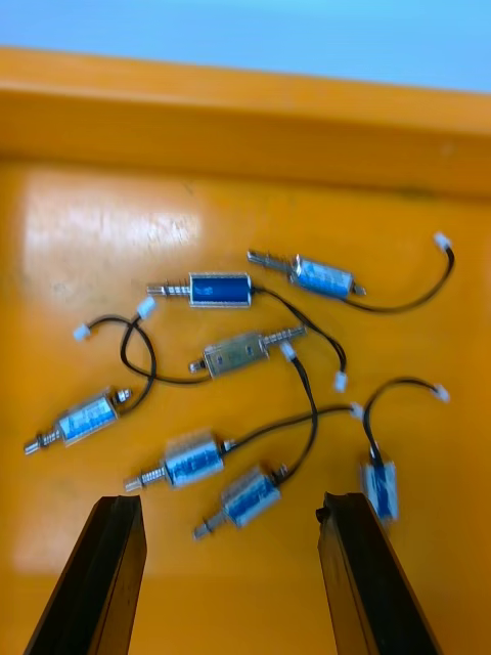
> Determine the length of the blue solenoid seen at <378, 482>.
Roughly 0.029 metres at its longest.
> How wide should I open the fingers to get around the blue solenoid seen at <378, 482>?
Around 0.017 metres across.
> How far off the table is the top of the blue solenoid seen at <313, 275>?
Its top is 0.016 metres up.
